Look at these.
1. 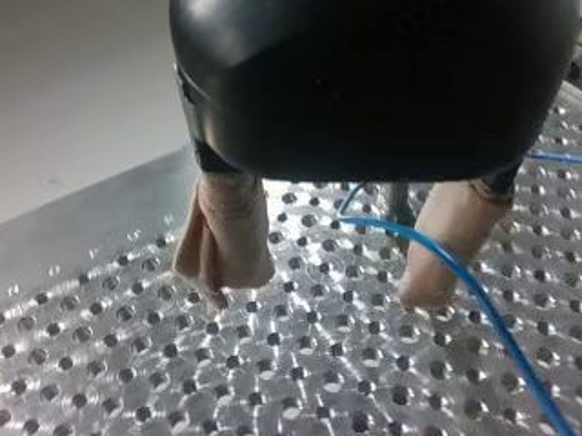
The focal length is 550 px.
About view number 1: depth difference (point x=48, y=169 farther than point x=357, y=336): 91 mm
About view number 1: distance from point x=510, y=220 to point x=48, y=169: 259 mm
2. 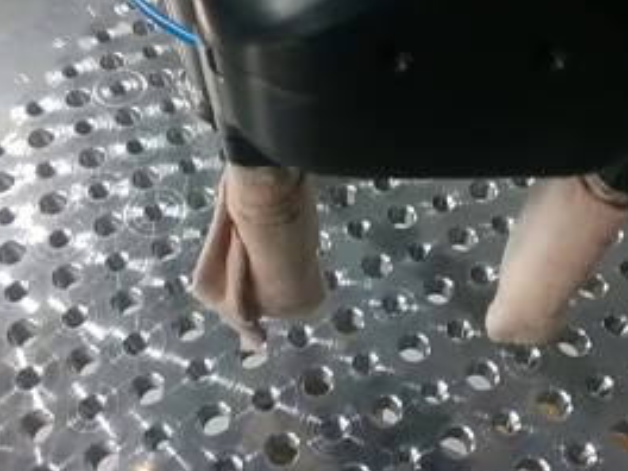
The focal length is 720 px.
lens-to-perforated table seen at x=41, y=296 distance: 215 mm
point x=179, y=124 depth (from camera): 250 mm
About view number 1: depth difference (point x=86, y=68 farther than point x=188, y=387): 172 mm
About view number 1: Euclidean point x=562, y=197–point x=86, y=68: 323 mm
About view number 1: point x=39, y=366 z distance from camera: 241 mm
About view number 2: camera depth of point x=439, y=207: 225 mm
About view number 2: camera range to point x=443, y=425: 186 mm
